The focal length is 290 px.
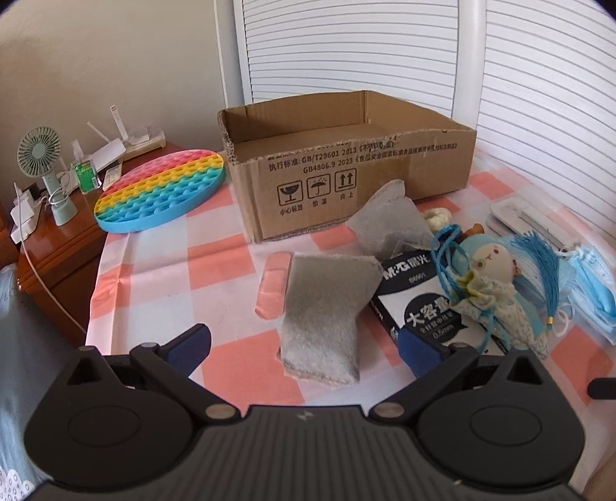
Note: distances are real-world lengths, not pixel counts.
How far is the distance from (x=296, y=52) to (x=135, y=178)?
57.6 centimetres

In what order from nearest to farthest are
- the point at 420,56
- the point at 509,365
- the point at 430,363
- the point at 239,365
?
the point at 509,365 → the point at 430,363 → the point at 239,365 → the point at 420,56

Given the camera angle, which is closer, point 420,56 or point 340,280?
point 340,280

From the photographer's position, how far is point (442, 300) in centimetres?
16.5

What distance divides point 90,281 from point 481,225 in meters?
0.63

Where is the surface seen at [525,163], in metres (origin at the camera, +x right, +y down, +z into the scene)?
(0.392, -0.169, 0.378)

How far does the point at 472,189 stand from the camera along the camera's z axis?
305 mm

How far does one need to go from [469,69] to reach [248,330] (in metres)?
0.53

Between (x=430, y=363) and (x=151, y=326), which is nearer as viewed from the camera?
(x=430, y=363)

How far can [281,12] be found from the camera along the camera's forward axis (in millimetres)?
581

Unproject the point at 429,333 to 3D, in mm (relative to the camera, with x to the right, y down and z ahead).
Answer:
(72, 43, 151)

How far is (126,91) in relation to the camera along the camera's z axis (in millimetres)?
625

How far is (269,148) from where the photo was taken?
386 mm

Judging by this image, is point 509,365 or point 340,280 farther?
point 340,280

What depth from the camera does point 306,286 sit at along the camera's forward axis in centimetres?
17.7

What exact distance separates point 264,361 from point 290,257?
94 millimetres

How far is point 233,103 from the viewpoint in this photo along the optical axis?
899 millimetres

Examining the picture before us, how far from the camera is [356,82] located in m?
0.58

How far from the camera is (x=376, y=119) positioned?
43.2 centimetres

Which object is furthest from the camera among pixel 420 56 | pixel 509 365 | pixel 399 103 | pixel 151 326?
pixel 420 56

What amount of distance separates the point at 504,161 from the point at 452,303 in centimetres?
43.3

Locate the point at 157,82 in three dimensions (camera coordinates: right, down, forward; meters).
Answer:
(-0.457, -0.547, 0.680)

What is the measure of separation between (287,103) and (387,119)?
0.16 m
